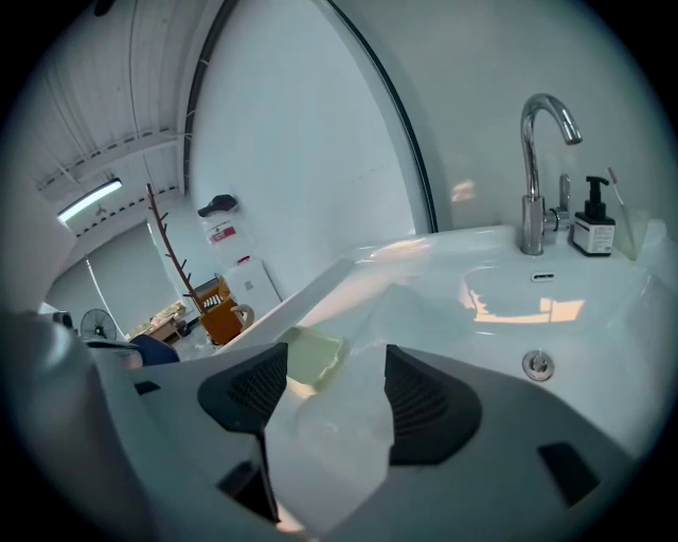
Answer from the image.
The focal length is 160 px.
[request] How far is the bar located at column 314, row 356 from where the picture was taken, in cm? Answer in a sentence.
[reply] In this image, the depth of the bar located at column 314, row 356 is roughly 21.1 cm.
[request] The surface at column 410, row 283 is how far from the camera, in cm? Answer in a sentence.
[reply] The surface at column 410, row 283 lies at roughly 32.7 cm from the camera.
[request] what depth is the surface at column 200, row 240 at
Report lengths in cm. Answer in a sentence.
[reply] The range from the camera to the surface at column 200, row 240 is 302.1 cm.
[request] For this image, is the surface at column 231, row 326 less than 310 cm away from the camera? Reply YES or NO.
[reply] YES
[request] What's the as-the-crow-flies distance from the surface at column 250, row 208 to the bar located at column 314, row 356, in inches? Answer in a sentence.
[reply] The direct distance between the surface at column 250, row 208 and the bar located at column 314, row 356 works out to 40.0 in.
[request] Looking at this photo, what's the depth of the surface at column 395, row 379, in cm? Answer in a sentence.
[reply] The surface at column 395, row 379 has a depth from the camera of 7.5 cm.
